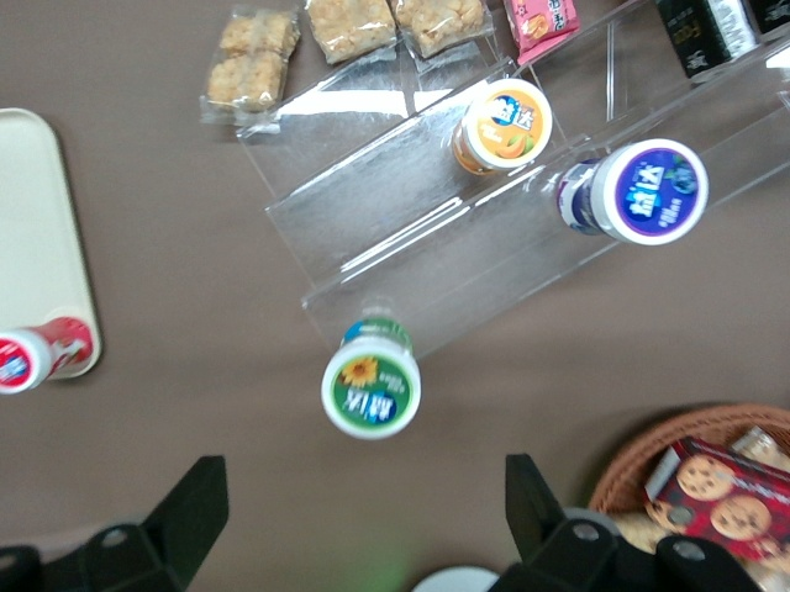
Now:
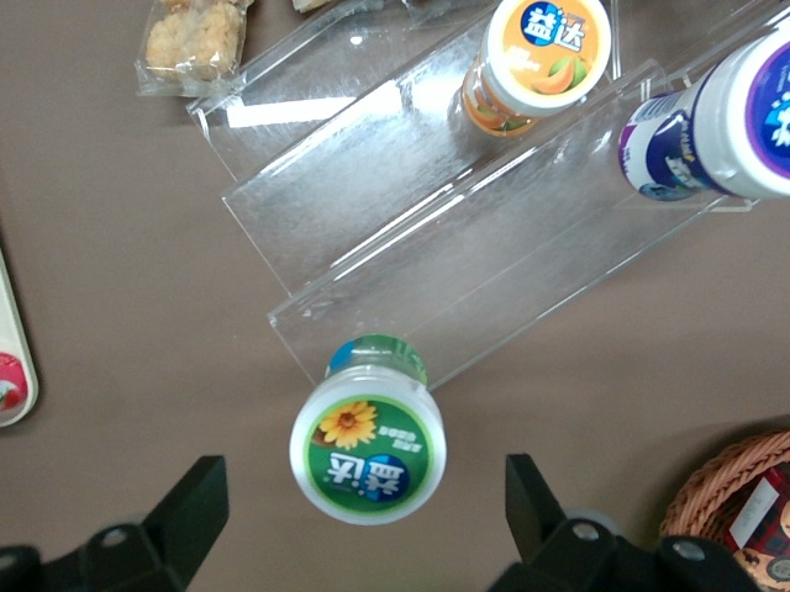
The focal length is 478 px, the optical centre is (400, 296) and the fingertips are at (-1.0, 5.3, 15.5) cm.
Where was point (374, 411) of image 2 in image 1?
[376, 364]
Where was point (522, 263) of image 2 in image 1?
[487, 273]
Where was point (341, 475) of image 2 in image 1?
[353, 405]
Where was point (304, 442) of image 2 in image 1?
[331, 382]
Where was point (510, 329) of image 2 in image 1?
[475, 320]
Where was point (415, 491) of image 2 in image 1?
[399, 416]
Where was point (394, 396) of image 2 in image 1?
[390, 356]
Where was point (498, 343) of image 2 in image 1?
[466, 329]
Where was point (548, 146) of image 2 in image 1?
[509, 189]
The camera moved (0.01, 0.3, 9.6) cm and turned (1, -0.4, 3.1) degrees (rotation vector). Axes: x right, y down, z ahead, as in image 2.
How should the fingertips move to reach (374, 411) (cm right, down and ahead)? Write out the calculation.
Same point in image 1: (376, 364)
Lens distortion: small
Without the rotation = (376, 364) rotated by (-1, 0.4, -3.1) degrees = (383, 374)
Disparity in y = 374 − 411 = -37 px
Pixels from centre = 374 − 296 = 78 px
Depth = (focal length × move down − pixels from centre × move ahead) ÷ disparity = (478 × 0.3 − 78 × 9.6) ÷ (-37) = (143.4 − 748.8) ÷ (-37) = -605.4 ÷ (-37) = 16.4 cm
Right of the camera = (x − centre x) × depth ÷ focal length = (374 − 400) × 16.4 ÷ 478 = -0.9 cm
Down from the camera = (y − centre y) × depth ÷ focal length = (411 − 296) × 16.4 ÷ 478 = 3.9 cm
Offset = (right, down, depth) − fingertips = (-0.9, 3.9, 16.4) − (-1.0, 5.3, 15.5) = (0.1, -1.4, 0.9) cm
Between the fingers? maybe
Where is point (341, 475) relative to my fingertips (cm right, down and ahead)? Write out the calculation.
Same point in image 1: (353, 405)
Lens distortion: small
Without the rotation = (353, 405) rotated by (-1, 0.4, -3.1) degrees = (362, 416)
Disparity in y = 416 − 475 = -59 px
Pixels from centre = 416 − 296 = 120 px
Depth = (focal length × move down − pixels from centre × move ahead) ÷ disparity = (478 × 0.3 − 120 × 9.6) ÷ (-59) = (143.4 − 1152) ÷ (-59) = -1008.6 ÷ (-59) = 17.1 cm
Right of the camera = (x − centre x) × depth ÷ focal length = (341 − 400) × 17.1 ÷ 478 = -2.1 cm
Down from the camera = (y − centre y) × depth ÷ focal length = (475 − 296) × 17.1 ÷ 478 = 6.4 cm
Offset = (right, down, depth) − fingertips = (-2.1, 6.4, 17.1) − (-1.0, 5.3, 15.5) = (-1.1, 1.1, 1.6) cm
Between the fingers? maybe
